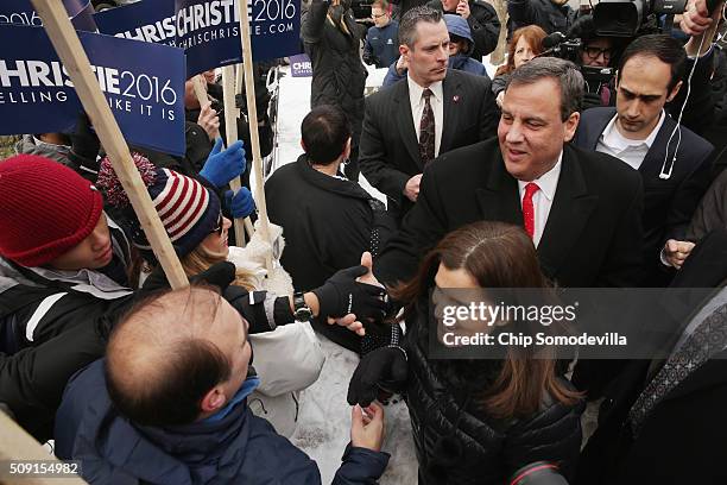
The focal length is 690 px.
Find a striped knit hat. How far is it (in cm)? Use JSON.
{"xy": [169, 202], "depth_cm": 163.0}
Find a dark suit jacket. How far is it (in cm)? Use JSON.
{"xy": [569, 228], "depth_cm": 175.9}
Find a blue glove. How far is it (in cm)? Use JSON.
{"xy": [223, 163], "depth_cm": 203.0}
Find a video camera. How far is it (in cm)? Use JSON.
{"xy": [574, 50], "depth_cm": 291.4}
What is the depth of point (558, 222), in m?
1.763
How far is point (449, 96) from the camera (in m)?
2.634
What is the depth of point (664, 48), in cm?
209.9
